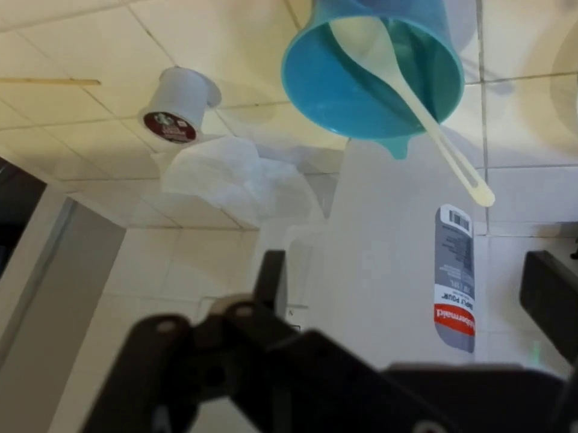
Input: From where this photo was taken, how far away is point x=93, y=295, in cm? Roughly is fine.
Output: 72 centimetres.
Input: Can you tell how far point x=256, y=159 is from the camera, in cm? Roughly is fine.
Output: 43 centimetres.
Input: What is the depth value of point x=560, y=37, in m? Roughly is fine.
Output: 0.25 metres.
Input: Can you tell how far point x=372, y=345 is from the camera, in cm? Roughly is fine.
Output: 28 centimetres.
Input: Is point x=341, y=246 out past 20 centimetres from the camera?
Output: Yes.
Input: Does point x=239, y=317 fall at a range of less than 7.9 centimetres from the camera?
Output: No.
